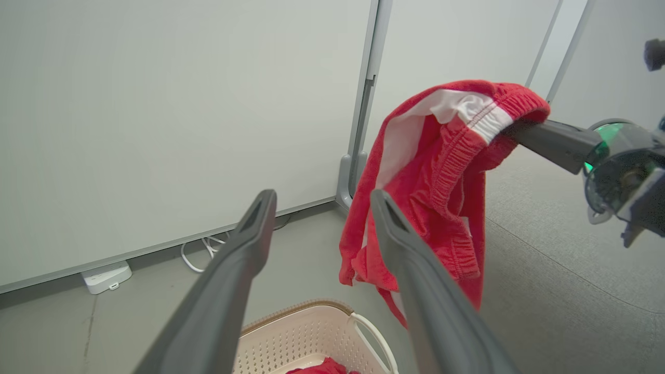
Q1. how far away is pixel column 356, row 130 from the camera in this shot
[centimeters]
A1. That's 84.7 centimeters.

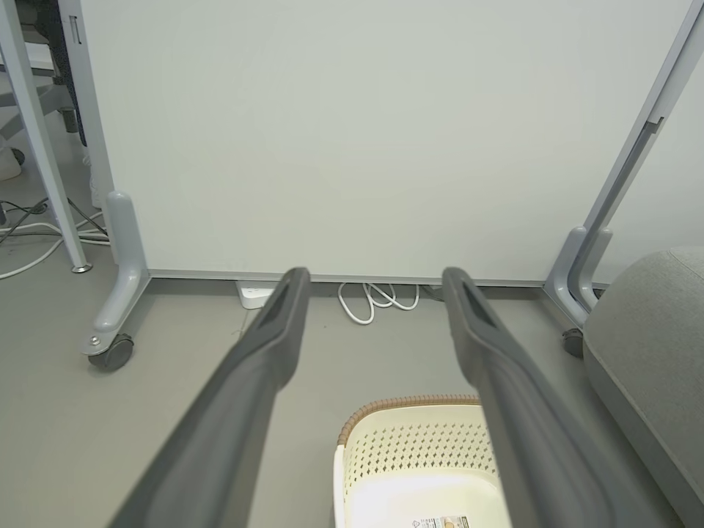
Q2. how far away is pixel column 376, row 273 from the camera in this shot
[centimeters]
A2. That's 80.5 centimeters.

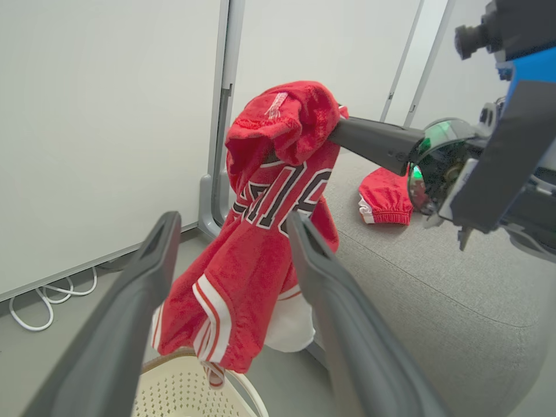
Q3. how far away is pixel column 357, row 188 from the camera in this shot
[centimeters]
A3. That's 60.1 centimeters.

